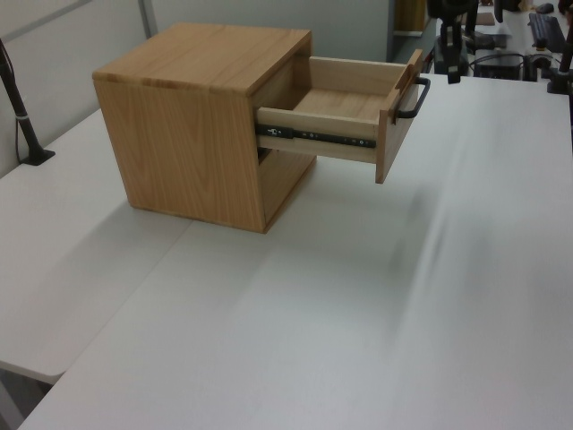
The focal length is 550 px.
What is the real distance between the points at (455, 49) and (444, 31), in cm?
3.6
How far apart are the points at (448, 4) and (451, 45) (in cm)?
6.8
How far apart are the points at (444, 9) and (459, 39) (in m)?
0.067
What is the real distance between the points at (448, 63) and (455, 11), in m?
0.093
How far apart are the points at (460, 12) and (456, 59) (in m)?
0.080
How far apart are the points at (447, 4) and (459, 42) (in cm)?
7.7
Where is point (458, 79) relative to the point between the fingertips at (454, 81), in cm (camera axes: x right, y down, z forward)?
0.5, -0.1, -1.1
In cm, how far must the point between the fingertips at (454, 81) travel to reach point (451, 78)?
1.8
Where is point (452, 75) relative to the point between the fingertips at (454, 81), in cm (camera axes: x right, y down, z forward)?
-0.8, -0.6, -1.6
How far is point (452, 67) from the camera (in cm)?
101.0
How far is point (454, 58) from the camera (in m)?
0.978
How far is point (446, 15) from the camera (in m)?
0.934
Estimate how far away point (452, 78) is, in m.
1.014
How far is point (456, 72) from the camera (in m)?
1.006
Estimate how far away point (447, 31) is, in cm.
94.6
